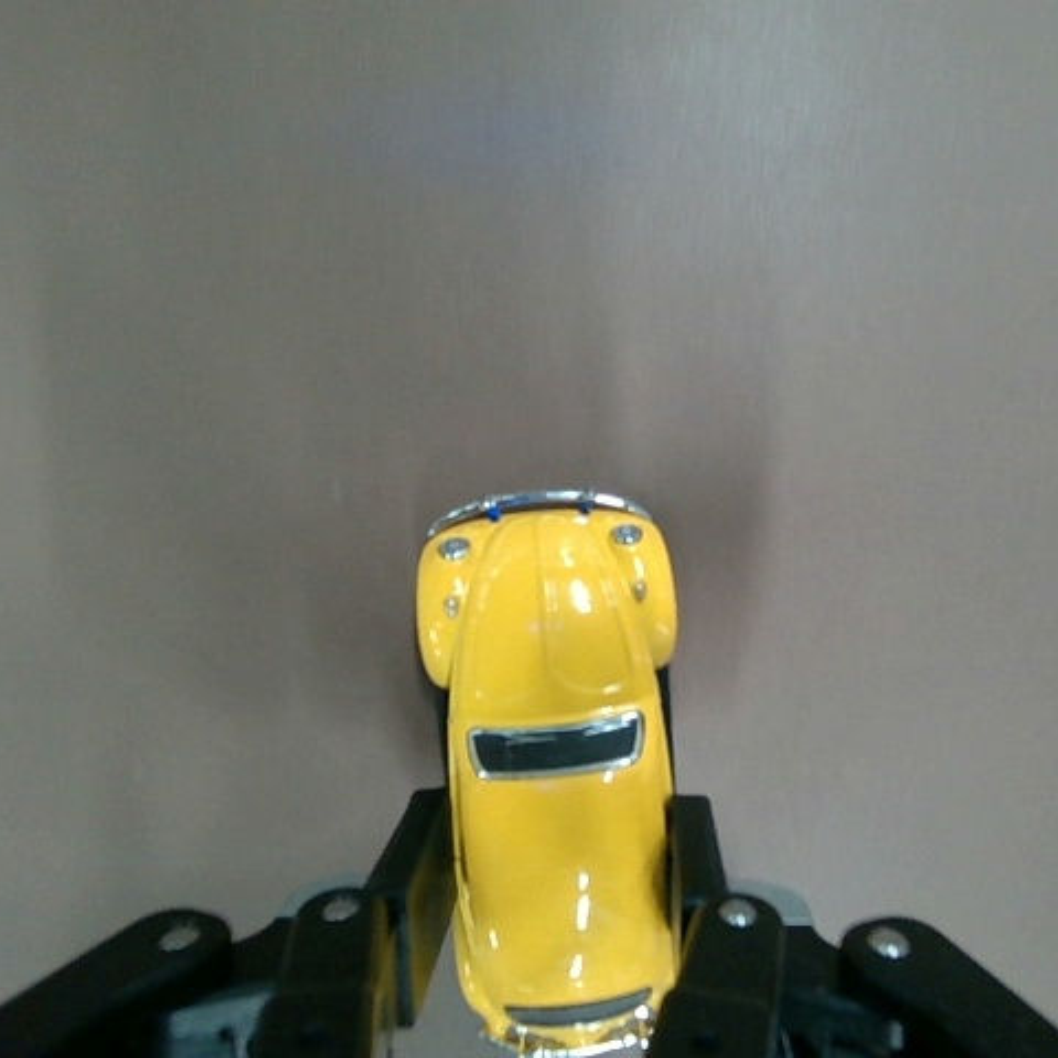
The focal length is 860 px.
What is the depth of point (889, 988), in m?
0.10
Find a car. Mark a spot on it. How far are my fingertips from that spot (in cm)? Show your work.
Where the fingertips would meet: pixel (566, 843), depth: about 16.4 cm
Car: pixel (552, 750), depth: about 13.9 cm
Ahead = object depth - fingertip depth = 13.9 - 16.4 = -2.5 cm
Right of the fingertips: about -0.1 cm
Down from the fingertips: about -2.4 cm
Total distance = sqrt(ahead^2 + right^2 + down^2) = sqrt((-2.5)^2 + (-0.1)^2 + (-2.4)^2) = 3.5 cm
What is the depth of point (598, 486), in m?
0.16
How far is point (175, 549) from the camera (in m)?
0.16
